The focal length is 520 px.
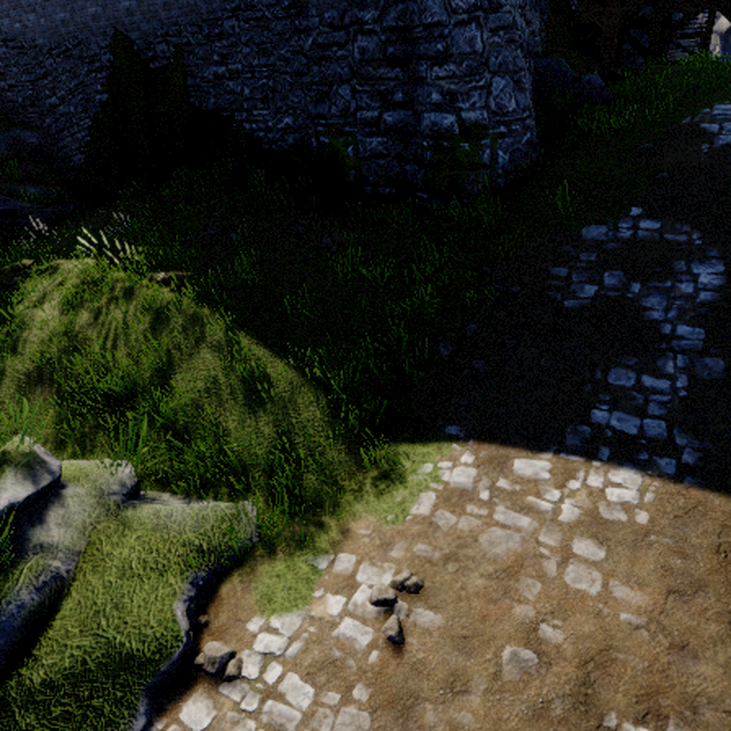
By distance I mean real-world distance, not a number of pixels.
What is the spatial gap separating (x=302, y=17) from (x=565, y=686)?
1307 cm

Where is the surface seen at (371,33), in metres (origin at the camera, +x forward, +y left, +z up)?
(10.60, -0.13, 7.24)

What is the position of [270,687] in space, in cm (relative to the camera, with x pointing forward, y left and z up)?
(508, 86, -286)

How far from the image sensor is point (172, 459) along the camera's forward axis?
7705 millimetres

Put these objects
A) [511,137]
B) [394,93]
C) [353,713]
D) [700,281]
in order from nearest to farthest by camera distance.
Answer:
1. [353,713]
2. [700,281]
3. [511,137]
4. [394,93]

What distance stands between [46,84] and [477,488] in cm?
1908

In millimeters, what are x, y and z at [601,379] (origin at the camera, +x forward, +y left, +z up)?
(6988, -3124, -148)

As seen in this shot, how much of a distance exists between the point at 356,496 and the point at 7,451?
13.8ft

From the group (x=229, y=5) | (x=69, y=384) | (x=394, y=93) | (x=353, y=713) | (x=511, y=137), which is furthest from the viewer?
(x=229, y=5)

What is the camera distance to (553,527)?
5728mm

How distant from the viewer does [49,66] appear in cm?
1603

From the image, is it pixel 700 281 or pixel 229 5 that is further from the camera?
pixel 229 5

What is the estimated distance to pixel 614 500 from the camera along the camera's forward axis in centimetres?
585

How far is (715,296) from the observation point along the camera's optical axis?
7224 millimetres

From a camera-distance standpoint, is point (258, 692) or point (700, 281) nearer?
point (258, 692)

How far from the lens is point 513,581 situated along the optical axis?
5.36 m

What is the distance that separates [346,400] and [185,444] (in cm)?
235

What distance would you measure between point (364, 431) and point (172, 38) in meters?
12.6

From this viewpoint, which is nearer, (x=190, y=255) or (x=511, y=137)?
(x=511, y=137)

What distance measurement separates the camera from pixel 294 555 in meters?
6.31

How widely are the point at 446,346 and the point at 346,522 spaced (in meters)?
3.09

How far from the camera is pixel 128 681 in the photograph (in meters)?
5.05

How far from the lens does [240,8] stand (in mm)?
12001
